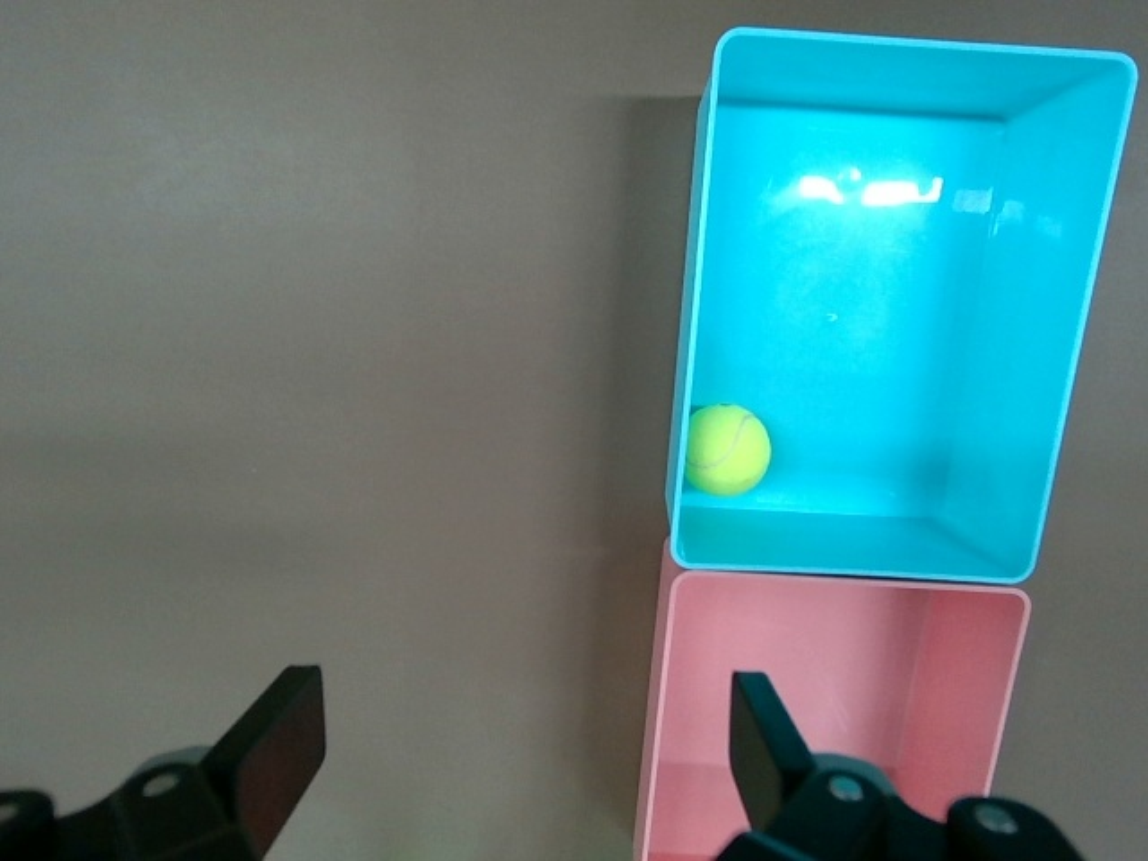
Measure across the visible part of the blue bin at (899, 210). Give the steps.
Real span: about 32.1 cm
Opposite edges: (876, 574), (922, 42)
Apparent span = sqrt((922 - 876)^2 + (574 - 42)^2) = 534 px
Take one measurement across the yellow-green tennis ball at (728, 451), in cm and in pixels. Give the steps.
Real span: about 6.4 cm
Opposite edges: (728, 404), (728, 495)
Apparent span = 495 - 404 = 91 px
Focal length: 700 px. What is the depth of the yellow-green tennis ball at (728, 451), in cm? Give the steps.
Distance = focal length * real span / apparent span = 700 * 6.4 / 91 = 49.2 cm
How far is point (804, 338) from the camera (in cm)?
51.8
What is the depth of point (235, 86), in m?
0.47
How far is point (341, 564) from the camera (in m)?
0.55
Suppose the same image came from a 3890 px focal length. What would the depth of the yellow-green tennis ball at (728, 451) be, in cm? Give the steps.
Distance = focal length * real span / apparent span = 3890 * 6.4 / 91 = 273.6 cm
